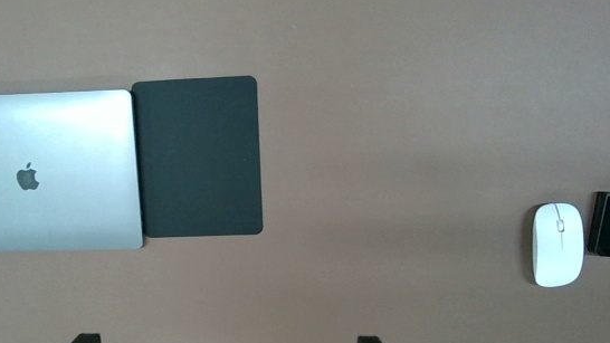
Next, the distance between the mouse at [556, 244] and the closed silver laptop at [27, 171]. Report lengths in cm.
=> 70.0
How much is the width of the mouse? Report lengths in cm.
=> 6.3
What's the real length of the mouse, longest dimension? Report lengths in cm.
=> 11.0
